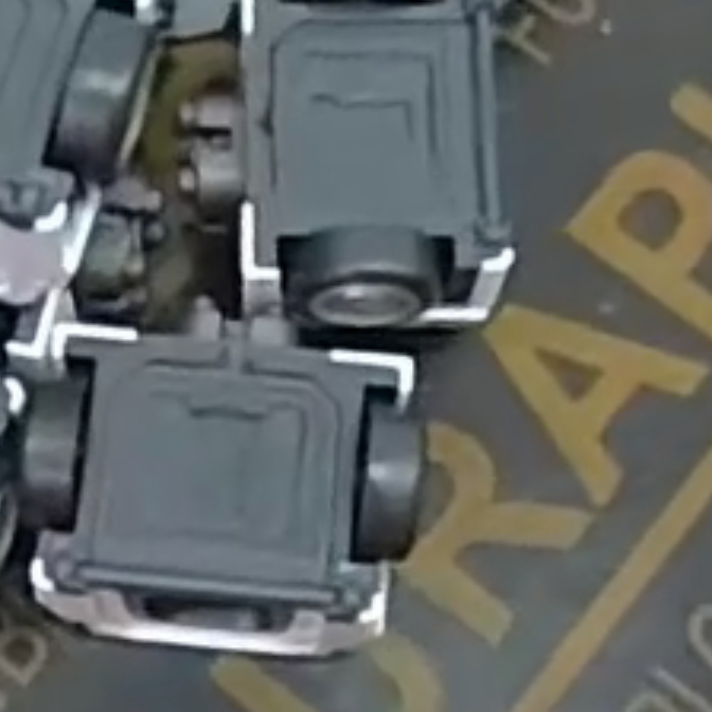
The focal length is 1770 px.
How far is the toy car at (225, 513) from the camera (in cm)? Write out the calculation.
Edge pixels: (24, 478), (424, 478)
Physical size ≈ 6.5 cm
Size in pixels = 424 - 24 = 400 px
Depth = focal length × physical size / size in pixels = 1770 × 6.5 / 400 = 28.8 cm
